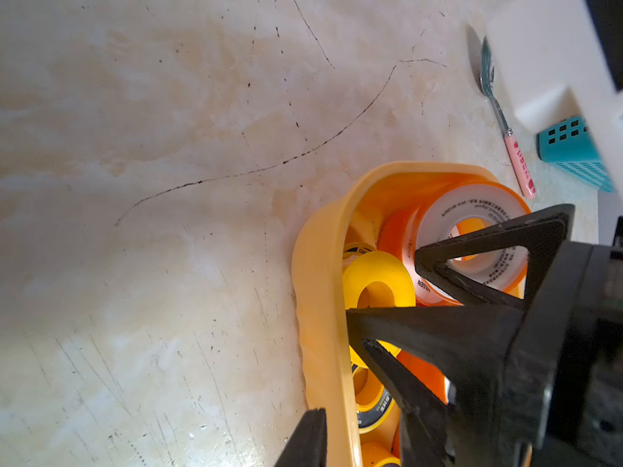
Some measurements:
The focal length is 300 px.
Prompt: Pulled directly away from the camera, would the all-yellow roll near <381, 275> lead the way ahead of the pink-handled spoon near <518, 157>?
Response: no

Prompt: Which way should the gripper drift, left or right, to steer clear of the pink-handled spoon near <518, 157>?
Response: left

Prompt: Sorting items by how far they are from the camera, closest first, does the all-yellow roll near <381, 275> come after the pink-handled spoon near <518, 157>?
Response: no

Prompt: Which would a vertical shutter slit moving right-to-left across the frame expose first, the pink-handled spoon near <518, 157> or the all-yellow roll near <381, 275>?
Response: the pink-handled spoon

